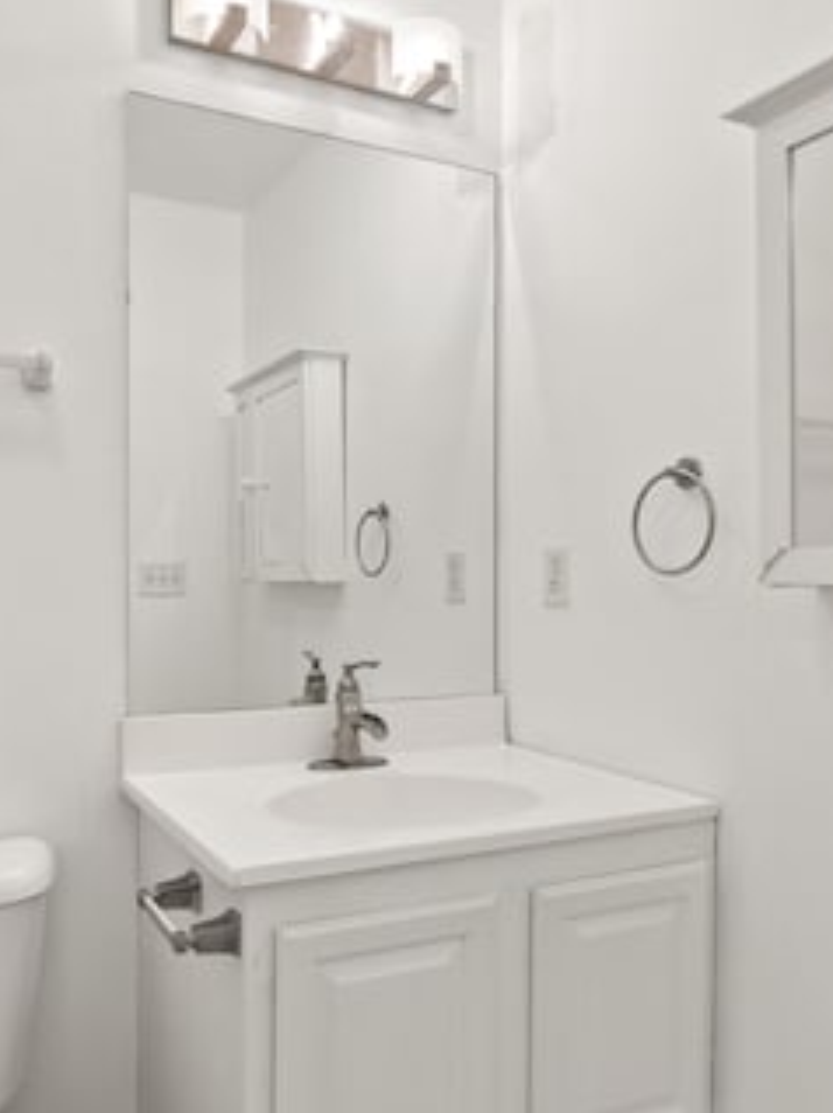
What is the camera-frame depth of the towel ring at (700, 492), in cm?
159.2
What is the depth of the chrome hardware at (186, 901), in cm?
127.9
